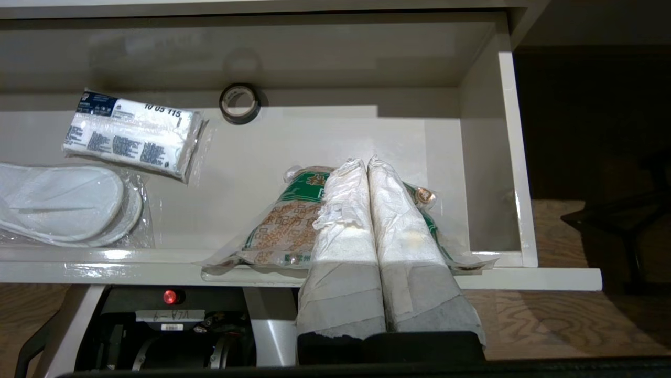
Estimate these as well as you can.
How far into the scene is the surface at (48, 185), counting from the camera? I need it in cm. Answer in a sentence.

The camera is separated from the surface at (48, 185) by 47.8 cm.

How far is the surface at (217, 269) from me, looking through this camera? I need it in cm. Answer in a sentence.

Measured from the camera, the surface at (217, 269) is 30.0 cm away.

The surface at (268, 225) and the surface at (85, 80): which is further from the camera? Answer in a sentence.

When the surface at (268, 225) and the surface at (85, 80) are compared by camera distance, the farther is the surface at (85, 80).

What depth would a depth sensor at the camera report for the surface at (56, 77)? I need it in cm. Answer in a sentence.

The surface at (56, 77) appears at a camera distance of 51.2 cm.

